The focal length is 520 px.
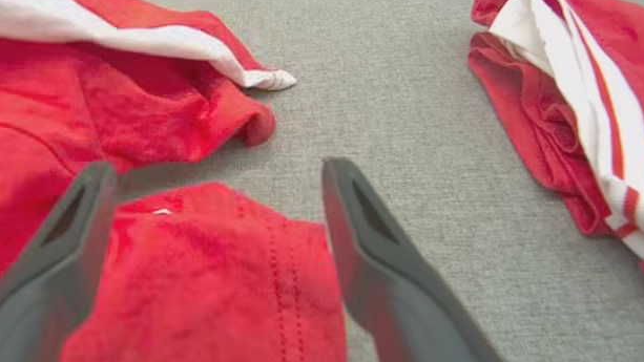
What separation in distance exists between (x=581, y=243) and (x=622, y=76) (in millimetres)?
71

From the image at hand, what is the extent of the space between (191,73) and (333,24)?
12.3 centimetres

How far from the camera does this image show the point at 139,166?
0.21m

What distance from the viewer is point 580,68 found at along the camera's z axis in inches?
8.77

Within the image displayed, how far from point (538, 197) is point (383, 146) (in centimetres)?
5.9

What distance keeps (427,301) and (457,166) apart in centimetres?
15.0

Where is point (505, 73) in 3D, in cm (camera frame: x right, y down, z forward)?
(8.2, -5.0, 25.9)

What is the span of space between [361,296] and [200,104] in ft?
0.46

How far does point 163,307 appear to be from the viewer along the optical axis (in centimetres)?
14.0

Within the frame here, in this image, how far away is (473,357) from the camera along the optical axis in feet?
0.24

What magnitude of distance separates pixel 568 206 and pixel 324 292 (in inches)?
4.24

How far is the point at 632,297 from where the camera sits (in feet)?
0.63

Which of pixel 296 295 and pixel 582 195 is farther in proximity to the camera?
pixel 582 195

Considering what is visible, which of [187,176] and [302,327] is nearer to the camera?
[302,327]

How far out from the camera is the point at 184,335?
14.3cm

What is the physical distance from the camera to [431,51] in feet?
0.93

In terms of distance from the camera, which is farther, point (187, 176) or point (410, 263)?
point (187, 176)

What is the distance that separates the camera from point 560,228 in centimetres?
20.7

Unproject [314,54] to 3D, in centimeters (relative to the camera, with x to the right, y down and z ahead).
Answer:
(-0.4, -6.9, 28.4)

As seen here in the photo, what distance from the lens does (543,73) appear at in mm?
234

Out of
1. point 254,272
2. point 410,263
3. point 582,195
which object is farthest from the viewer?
point 582,195

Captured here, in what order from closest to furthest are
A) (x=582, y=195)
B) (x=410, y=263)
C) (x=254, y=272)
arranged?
(x=410, y=263) → (x=254, y=272) → (x=582, y=195)

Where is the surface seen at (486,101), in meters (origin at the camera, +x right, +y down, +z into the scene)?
(0.072, -0.036, 0.254)
